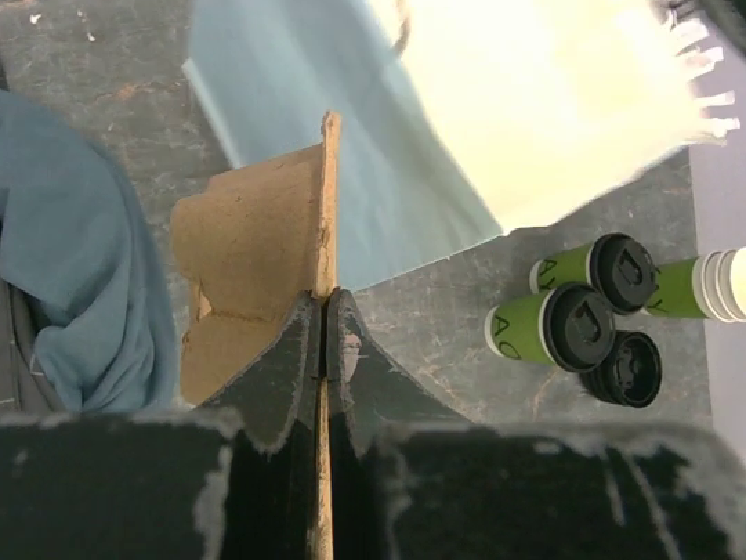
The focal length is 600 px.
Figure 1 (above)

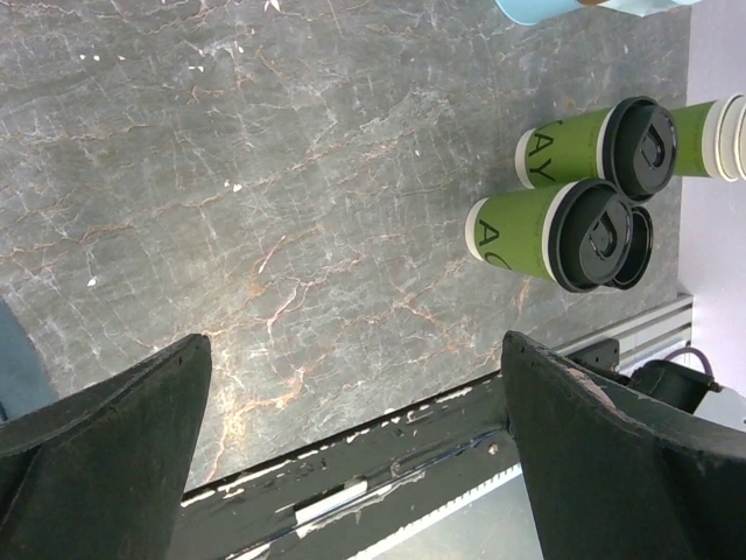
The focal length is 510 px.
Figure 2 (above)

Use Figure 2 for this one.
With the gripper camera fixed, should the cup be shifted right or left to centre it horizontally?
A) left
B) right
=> A) left
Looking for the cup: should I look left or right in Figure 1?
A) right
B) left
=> A) right
